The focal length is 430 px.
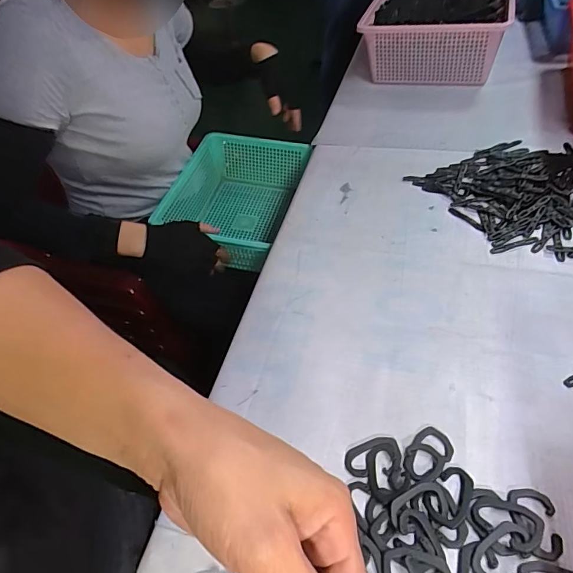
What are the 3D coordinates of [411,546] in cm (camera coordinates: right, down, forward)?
(10.3, 21.4, 35.7)

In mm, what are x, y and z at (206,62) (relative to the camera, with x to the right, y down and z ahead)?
(-153, -429, 831)

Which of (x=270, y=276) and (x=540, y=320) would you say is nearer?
(x=540, y=320)

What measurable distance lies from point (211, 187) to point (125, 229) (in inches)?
12.56

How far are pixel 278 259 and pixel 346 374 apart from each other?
0.704ft

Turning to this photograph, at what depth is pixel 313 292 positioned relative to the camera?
56.6 cm

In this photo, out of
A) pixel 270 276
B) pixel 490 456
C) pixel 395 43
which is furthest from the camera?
pixel 395 43

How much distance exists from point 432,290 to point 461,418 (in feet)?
0.540

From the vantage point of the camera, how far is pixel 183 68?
739 mm

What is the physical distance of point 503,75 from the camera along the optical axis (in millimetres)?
983

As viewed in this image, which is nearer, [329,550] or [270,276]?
[329,550]

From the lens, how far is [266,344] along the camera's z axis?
51.2 centimetres

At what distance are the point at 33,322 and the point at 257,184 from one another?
31.04 inches

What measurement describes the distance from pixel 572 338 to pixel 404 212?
28.6 centimetres

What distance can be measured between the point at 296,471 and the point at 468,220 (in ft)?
1.821

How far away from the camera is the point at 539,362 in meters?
0.454

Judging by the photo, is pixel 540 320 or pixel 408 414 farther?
pixel 540 320

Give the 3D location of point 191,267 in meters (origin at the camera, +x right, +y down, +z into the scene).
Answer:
(-0.155, -0.032, 0.715)

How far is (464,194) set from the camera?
2.214 ft

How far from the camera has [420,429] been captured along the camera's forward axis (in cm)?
42.4

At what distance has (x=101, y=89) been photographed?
60.7cm

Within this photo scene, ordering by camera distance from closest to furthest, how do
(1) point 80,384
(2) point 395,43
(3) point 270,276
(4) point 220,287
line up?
(1) point 80,384, (3) point 270,276, (4) point 220,287, (2) point 395,43

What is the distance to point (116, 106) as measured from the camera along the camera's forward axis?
0.631m
